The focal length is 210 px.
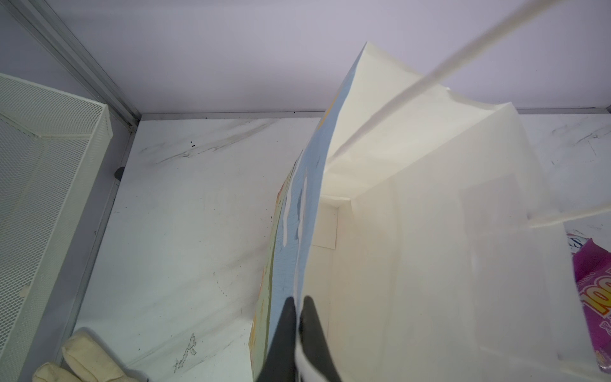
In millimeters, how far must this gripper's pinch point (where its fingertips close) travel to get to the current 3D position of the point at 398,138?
117

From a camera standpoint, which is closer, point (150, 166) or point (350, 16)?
point (350, 16)

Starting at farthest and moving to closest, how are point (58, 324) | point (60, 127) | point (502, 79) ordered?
point (502, 79) → point (58, 324) → point (60, 127)

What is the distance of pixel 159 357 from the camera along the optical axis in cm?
31.4

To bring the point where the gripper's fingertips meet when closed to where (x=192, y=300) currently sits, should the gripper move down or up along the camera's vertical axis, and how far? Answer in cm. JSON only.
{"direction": "down", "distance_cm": 11.8}

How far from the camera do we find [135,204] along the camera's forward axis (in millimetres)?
404

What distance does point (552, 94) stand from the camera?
496mm

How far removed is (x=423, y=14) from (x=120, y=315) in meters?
0.656

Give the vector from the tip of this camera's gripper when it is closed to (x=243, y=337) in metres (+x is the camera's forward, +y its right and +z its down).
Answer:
(0.230, -0.086, 0.162)

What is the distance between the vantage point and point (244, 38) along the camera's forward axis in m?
0.370

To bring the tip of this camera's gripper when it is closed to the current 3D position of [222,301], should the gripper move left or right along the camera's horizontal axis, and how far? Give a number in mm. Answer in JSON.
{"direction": "left", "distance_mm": 126}

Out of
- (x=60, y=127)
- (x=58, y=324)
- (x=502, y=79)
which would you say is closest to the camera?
(x=60, y=127)

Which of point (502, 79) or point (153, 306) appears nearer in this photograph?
point (153, 306)

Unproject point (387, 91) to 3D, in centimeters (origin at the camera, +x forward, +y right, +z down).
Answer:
(11.3, 4.6, -4.8)

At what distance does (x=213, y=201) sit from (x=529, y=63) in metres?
0.672

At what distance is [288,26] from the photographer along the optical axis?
354 millimetres

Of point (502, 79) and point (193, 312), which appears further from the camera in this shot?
point (502, 79)

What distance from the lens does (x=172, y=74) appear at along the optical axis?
1.392 ft

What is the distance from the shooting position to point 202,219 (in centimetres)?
39.5

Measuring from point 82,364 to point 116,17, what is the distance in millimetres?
488

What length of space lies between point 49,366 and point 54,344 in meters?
0.039

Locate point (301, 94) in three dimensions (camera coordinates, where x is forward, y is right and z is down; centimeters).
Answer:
(47.3, 0.1, -19.4)

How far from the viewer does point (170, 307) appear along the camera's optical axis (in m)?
0.340

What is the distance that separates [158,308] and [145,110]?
0.412 meters

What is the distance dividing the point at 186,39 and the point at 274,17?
15.7cm

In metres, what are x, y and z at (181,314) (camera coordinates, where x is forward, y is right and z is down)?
(0.336, -0.187, 0.186)

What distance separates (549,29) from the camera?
14.57 inches
